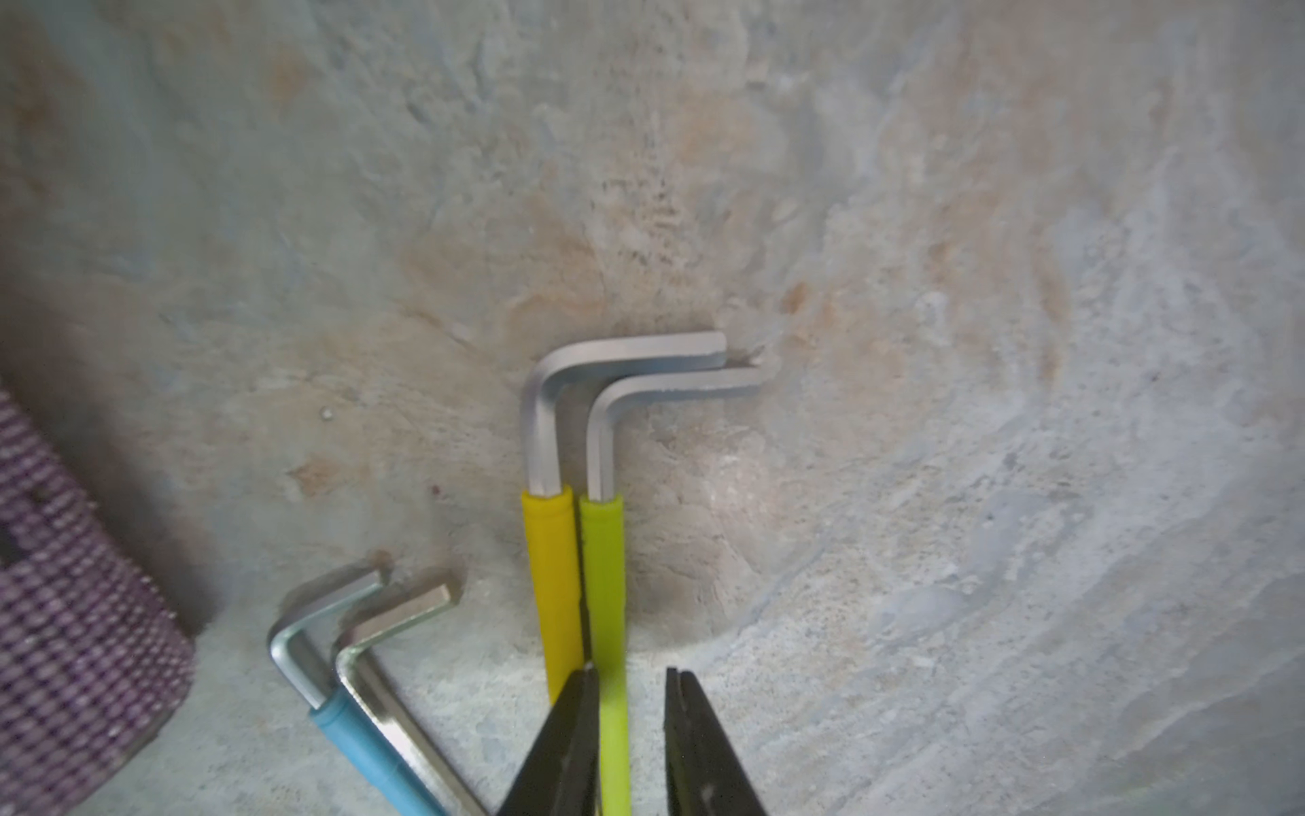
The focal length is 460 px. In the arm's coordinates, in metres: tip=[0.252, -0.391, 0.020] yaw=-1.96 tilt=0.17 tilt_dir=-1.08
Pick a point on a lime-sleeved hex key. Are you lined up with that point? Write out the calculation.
Lime-sleeved hex key: at (605, 565)
Going straight down, the gripper lands at: (636, 649)
Gap right in the image ≈ -0.007 m
Gap up in the image ≈ 0.026 m
Image right, in the arm's axes = (cos(yaw), sin(yaw)) = (cos(-1.96), sin(-1.96)) = (-0.379, -0.925)
Image up, in the arm's axes = (-sin(yaw), cos(yaw)) = (0.925, -0.379)
Move = gap right × image right + gap up × image up = -0.007 × (-0.379, -0.925) + 0.026 × (0.925, -0.379) = (0.027, -0.003) m
Goal = tip + move = (0.252, -0.391) + (0.027, -0.003) = (0.279, -0.394) m
Length of the move = √(0.027² + (-0.003)²) = 0.027 m
Lined up (within 0.02 m)? 0.027 ≥ 0.02, so no
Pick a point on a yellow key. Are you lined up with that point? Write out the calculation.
Yellow key: at (554, 565)
Going straight down, the gripper lands at: (636, 649)
Gap right in the image ≈ -0.016 m
Gap up in the image ≈ 0.028 m
Image right, in the arm's axes = (cos(yaw), sin(yaw)) = (cos(-1.96), sin(-1.96)) = (-0.379, -0.925)
Image up, in the arm's axes = (-sin(yaw), cos(yaw)) = (0.925, -0.379)
Move = gap right × image right + gap up × image up = -0.016 × (-0.379, -0.925) + 0.028 × (0.925, -0.379) = (0.032, 0.004) m
Goal = tip + move = (0.252, -0.391) + (0.032, 0.004) = (0.284, -0.387) m
Length of the move = √(0.032² + 0.004²) = 0.032 m
Lined up (within 0.02 m)? 0.032 ≥ 0.02, so no
